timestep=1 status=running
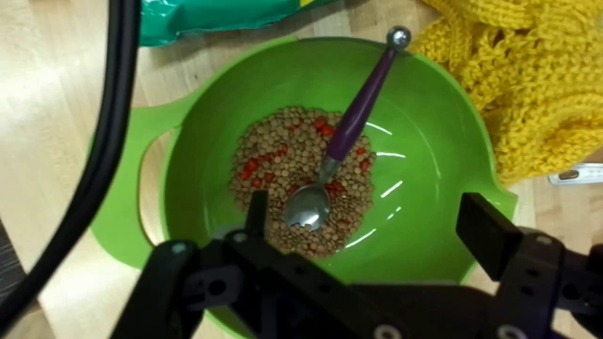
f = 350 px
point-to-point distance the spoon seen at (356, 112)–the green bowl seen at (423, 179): 3.7 inches
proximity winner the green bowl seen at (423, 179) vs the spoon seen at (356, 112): The spoon
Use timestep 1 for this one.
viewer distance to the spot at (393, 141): 10.1 inches
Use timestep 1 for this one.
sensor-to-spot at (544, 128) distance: 8.4 inches
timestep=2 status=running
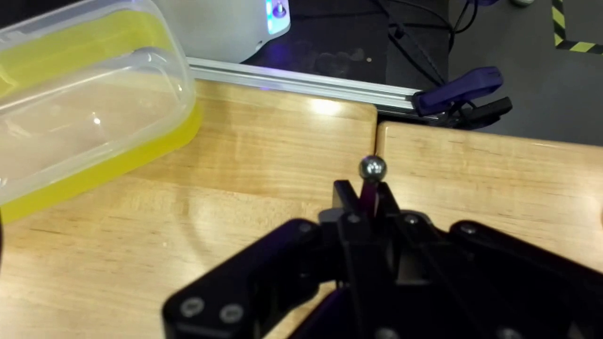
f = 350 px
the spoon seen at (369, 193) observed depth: 6.4 inches
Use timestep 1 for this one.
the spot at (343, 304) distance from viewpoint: 3.1 inches
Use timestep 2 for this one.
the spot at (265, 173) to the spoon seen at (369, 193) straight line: 5.4 inches
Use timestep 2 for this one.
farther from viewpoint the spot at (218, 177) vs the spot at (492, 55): The spot at (492, 55)
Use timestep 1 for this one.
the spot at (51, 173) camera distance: 10.2 inches
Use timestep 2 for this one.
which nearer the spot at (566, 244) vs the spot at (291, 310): The spot at (291, 310)
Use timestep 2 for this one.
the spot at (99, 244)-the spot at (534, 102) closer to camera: The spot at (99, 244)
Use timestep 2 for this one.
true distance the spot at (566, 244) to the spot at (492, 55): 58.9 inches
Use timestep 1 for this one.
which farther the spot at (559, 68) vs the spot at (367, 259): The spot at (367, 259)
